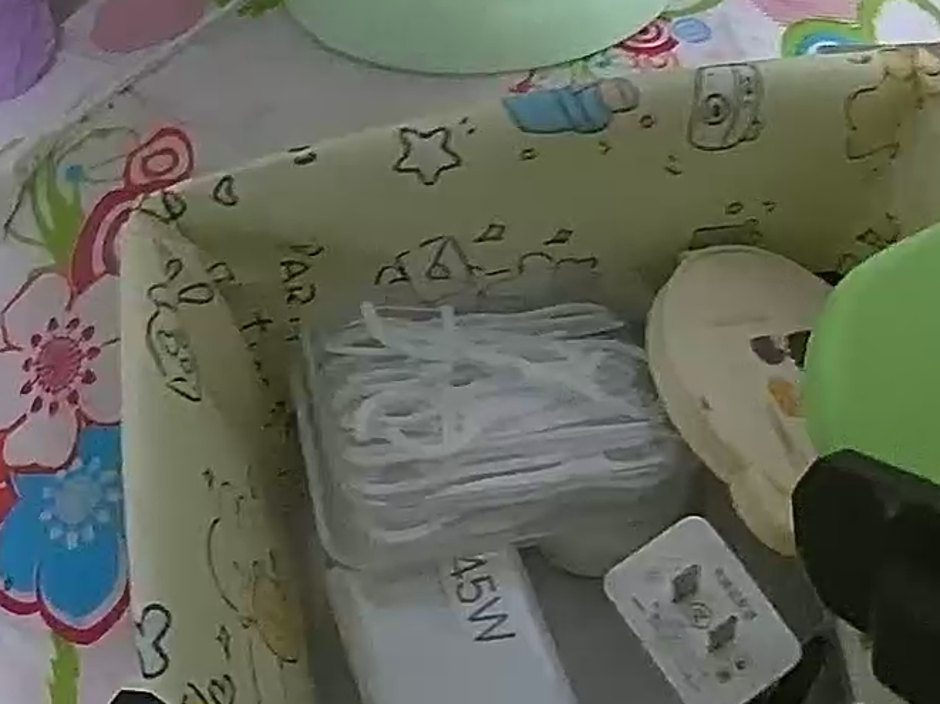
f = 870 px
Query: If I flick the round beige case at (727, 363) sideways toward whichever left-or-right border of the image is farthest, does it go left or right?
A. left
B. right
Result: A
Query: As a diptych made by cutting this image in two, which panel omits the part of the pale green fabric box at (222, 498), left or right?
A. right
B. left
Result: A
